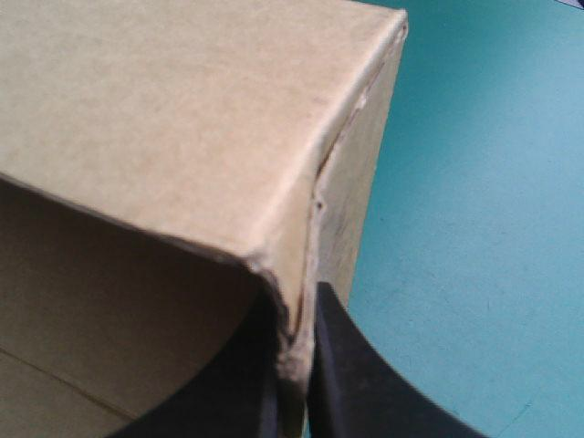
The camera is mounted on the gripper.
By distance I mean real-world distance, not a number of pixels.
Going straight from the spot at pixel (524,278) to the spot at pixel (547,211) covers 58 millimeters.
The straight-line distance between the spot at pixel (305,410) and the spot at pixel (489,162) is 286 millimeters.
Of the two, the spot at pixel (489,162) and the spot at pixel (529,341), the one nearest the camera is the spot at pixel (529,341).
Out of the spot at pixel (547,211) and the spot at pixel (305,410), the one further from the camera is the spot at pixel (547,211).
